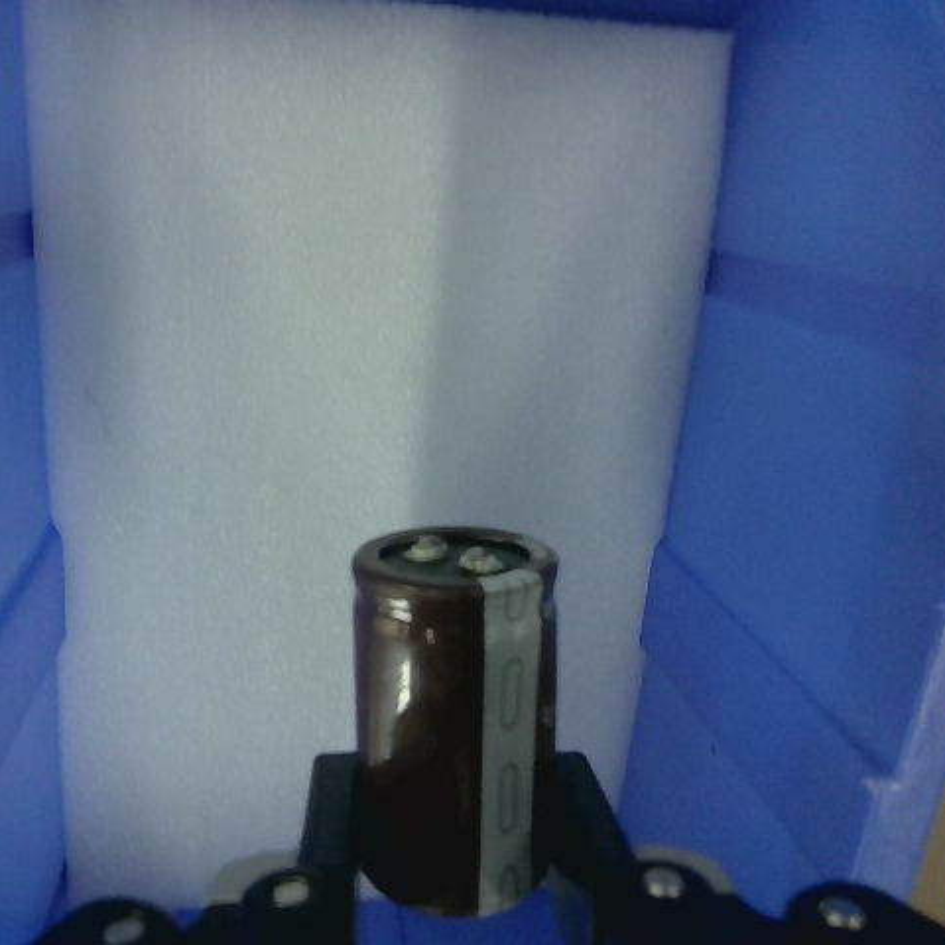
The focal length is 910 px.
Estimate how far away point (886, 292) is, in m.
0.17
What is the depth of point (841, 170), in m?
0.18
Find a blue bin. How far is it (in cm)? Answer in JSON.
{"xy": [829, 569], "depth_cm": 18.6}
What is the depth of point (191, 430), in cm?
24.0
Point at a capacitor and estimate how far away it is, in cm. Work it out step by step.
Pixel: (451, 601)
Endpoints: (359, 722), (554, 722)
Size in the image = 554 − 359 = 195 px
Physical size ≈ 3.0 cm
Distance = focal length × physical size / size in the image = 910 × 3.0 / 195 = 14.0 cm
